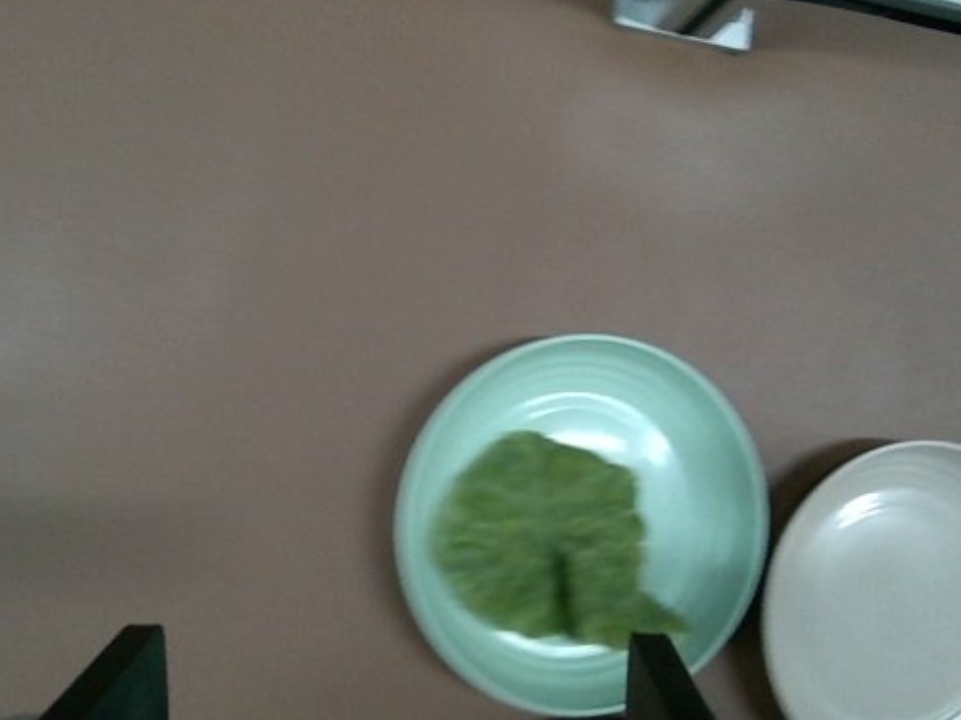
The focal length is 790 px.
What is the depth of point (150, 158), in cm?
39.8
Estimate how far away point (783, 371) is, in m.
0.458
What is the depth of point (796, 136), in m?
0.461
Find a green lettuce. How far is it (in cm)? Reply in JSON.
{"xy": [537, 541], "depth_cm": 42.2}
